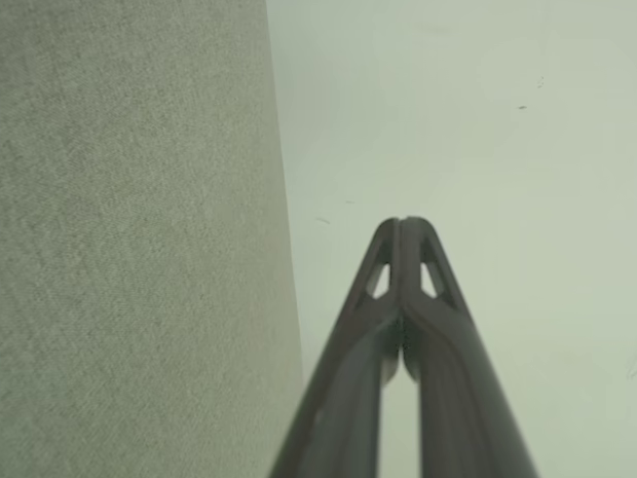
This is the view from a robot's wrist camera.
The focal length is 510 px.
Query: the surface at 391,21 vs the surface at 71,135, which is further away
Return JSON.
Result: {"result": "surface at 391,21"}
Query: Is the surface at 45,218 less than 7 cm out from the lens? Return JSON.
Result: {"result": false}
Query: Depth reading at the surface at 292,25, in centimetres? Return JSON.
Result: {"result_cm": 53}
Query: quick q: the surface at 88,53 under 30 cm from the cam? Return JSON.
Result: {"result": true}
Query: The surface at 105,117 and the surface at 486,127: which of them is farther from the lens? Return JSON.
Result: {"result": "surface at 486,127"}
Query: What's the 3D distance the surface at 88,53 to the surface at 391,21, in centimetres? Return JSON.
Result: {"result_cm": 41}
